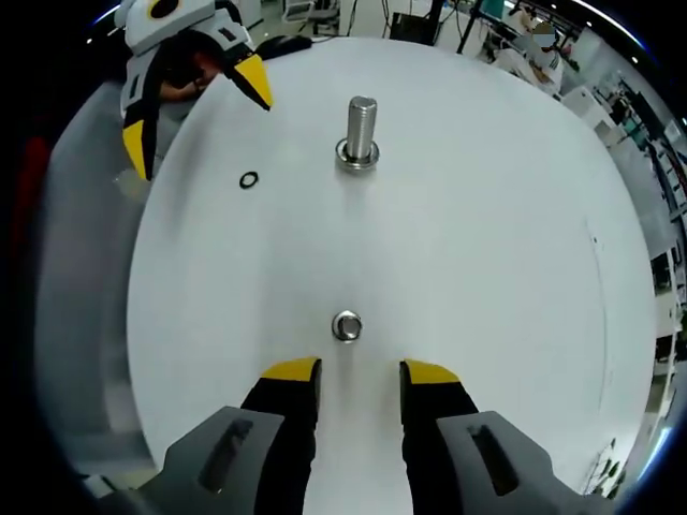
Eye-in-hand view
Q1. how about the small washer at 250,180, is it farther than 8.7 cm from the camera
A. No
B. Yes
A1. B

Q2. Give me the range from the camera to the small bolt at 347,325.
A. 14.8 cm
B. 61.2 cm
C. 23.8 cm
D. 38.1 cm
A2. A

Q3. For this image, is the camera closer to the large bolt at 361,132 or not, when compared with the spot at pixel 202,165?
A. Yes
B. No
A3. A

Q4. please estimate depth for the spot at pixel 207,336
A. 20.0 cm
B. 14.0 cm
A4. B

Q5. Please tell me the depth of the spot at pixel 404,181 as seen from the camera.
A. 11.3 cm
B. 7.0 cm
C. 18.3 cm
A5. C

